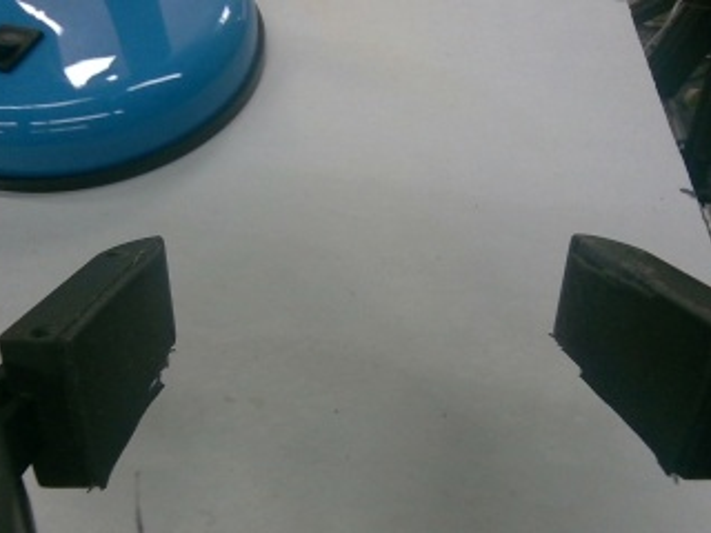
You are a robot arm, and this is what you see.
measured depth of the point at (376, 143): 6.9 inches
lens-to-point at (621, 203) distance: 6.7 inches
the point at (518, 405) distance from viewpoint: 5.1 inches
